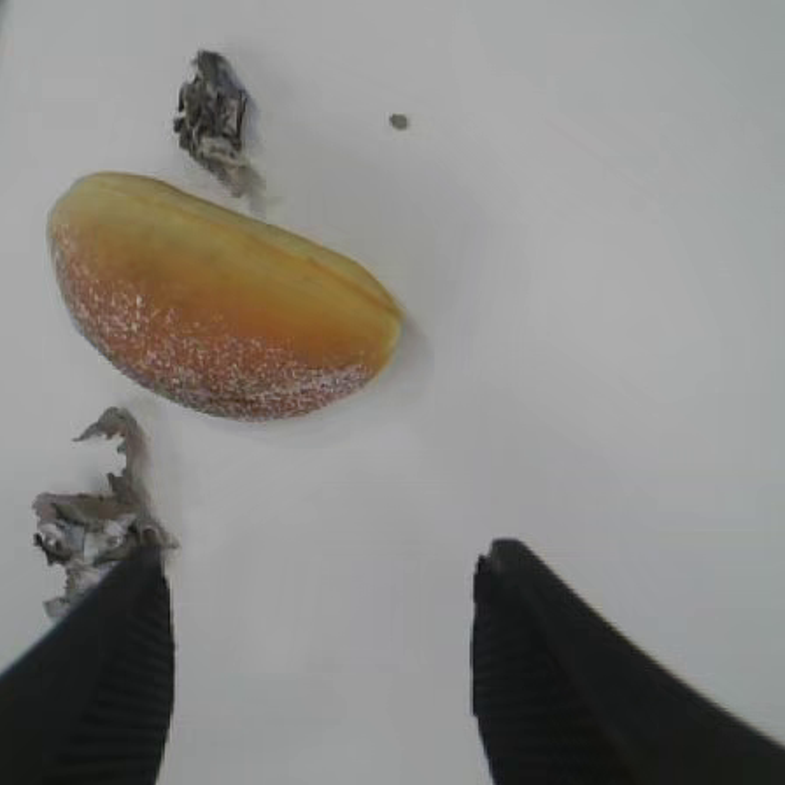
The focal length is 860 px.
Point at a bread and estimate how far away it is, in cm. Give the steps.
Location: (226, 314)
Edges: (49, 245), (375, 373)
Size in pixels = √((375 − 49)² + (373 − 245)²) = 350 px
Real size ≈ 10.7 cm
Depth = focal length × real size ÷ size in pixels = 860 × 10.7 ÷ 350 = 26.3 cm
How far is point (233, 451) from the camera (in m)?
0.30
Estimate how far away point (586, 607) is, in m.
0.10
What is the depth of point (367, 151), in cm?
30.0
